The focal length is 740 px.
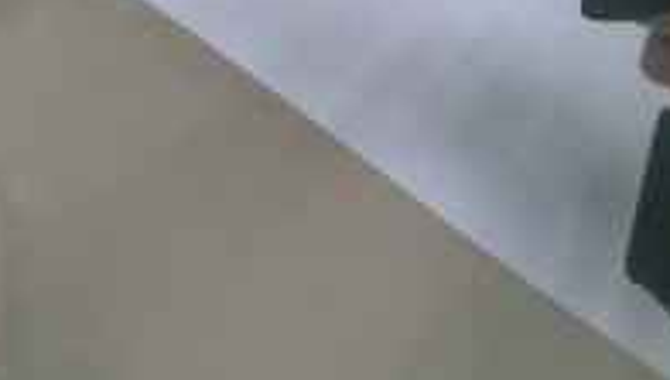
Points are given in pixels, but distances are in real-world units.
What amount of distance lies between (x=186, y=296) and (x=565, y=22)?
13.32 inches

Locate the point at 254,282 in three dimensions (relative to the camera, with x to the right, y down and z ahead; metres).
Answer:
(-0.025, 0.028, 0.231)

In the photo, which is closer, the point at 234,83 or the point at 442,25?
the point at 234,83

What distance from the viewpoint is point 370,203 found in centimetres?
28.2

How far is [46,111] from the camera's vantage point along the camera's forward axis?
0.237m

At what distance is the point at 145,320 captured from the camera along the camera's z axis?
20.4 centimetres

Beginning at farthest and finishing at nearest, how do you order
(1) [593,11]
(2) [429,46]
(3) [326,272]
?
(2) [429,46] > (3) [326,272] > (1) [593,11]

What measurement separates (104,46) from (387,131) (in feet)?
0.403

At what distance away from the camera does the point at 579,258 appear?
1.047 ft

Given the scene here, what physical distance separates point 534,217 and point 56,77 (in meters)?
0.199

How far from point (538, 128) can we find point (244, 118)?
158mm

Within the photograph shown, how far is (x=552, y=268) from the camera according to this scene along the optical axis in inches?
12.08

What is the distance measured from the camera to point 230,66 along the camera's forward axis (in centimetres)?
29.8

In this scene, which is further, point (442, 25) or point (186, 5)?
point (442, 25)

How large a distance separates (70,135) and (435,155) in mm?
155

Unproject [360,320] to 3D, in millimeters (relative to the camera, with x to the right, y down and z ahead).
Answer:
(7, 40, 241)

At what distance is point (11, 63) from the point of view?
0.798 feet

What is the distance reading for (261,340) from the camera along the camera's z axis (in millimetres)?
218

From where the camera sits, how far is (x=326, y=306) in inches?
9.38

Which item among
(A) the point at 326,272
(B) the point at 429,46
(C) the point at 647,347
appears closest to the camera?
(A) the point at 326,272

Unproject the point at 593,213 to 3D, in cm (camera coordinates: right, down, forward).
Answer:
(10.7, 0.9, 34.4)

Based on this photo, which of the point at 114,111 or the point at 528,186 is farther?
the point at 528,186

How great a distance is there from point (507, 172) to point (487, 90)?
0.189ft
